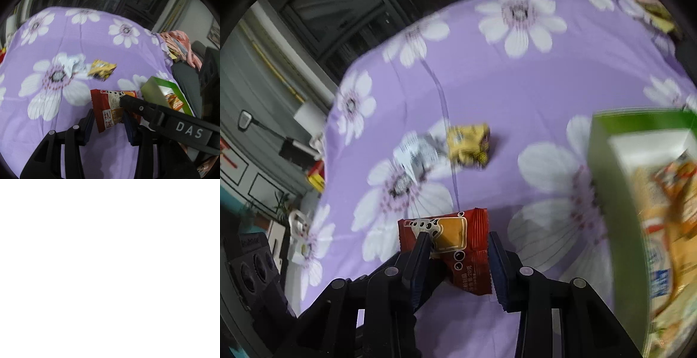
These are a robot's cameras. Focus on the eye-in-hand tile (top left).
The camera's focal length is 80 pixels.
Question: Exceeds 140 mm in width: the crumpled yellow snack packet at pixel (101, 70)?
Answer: no

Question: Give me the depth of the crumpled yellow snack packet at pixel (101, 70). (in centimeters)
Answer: The crumpled yellow snack packet at pixel (101, 70) sits about 22 cm away.

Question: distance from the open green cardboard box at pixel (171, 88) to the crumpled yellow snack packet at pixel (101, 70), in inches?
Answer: Estimated: 14 in.

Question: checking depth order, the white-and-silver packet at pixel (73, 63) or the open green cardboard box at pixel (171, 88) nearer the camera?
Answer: The white-and-silver packet sits closer.

